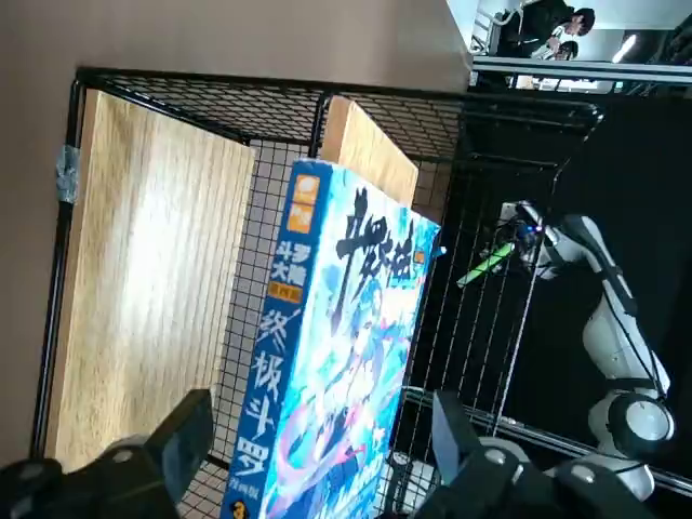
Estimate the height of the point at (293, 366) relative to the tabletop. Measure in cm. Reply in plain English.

It's 16.8 cm up.

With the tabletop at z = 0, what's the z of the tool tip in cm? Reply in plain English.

I'd estimate 17.6 cm.

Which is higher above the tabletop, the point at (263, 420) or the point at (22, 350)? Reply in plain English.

The point at (263, 420) is higher.

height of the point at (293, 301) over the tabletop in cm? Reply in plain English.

Its height is 16.4 cm.

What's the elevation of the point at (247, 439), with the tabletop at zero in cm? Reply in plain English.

It's 15.8 cm up.

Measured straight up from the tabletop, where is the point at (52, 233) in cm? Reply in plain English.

It's 0.0 cm up.

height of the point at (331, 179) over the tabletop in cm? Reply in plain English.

Its height is 16.8 cm.

